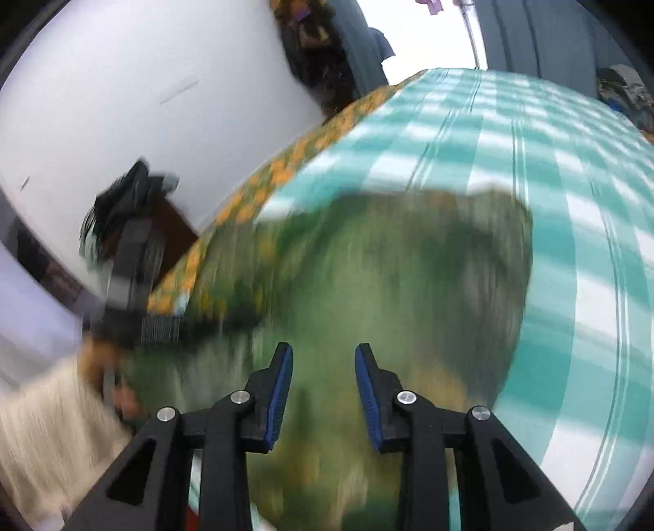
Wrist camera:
Input: How far apart are point <408, 291> and point <478, 291> in real space, point to point? In cm, please. Just the number.
Output: 6.0
Input: How far apart are point <312, 381> and point <433, 392> in real space, point to point? In cm, please. Just the number.
Output: 8.0
Input: How far apart are point <344, 146> and point <445, 174> in real space, point to point? In cm, please. Just the number.
Output: 24.1
Input: What is the distance between the camera and point <490, 366>? In cm, please. Just the number.
Output: 14.0
Input: Pick the nearer of point <433, 392> and point <445, 174>.
Output: point <433, 392>
Input: Tell me if point <312, 381> is beyond 6 cm from the camera.
Output: yes
Input: What depth does the camera see point <478, 291> at? In cm, please. Just the number.
Output: 17.0
